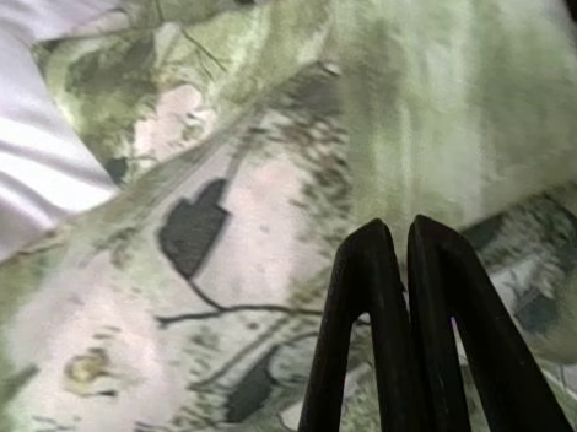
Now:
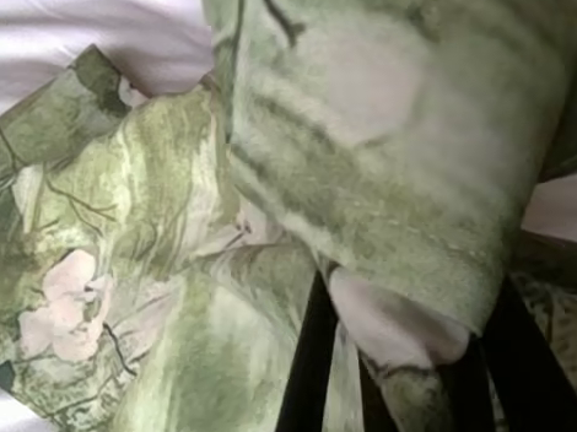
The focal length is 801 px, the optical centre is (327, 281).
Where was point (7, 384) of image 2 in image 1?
[119, 175]
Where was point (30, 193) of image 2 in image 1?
[167, 39]
